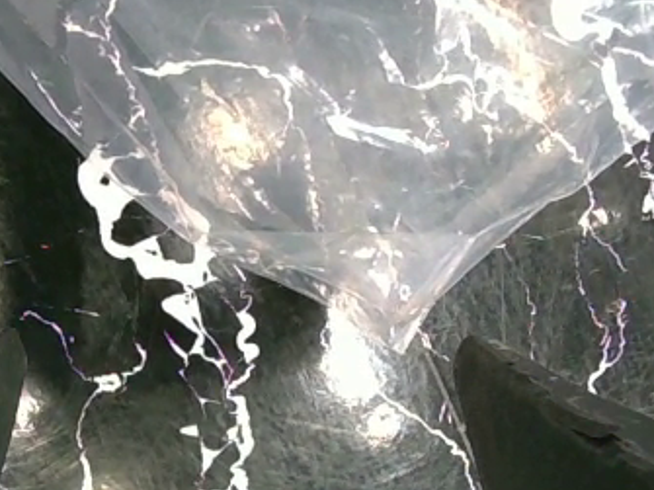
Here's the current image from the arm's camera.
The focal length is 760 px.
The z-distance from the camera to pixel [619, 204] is 0.221 m.
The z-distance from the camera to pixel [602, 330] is 0.226 m.
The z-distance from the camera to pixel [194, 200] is 0.191 m.
